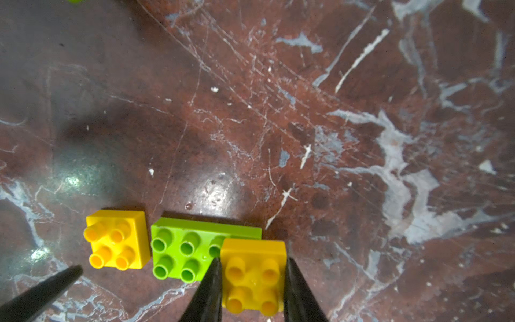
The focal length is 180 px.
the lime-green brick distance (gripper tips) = 39mm.
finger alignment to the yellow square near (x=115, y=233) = Left 80mm, then up 7mm.
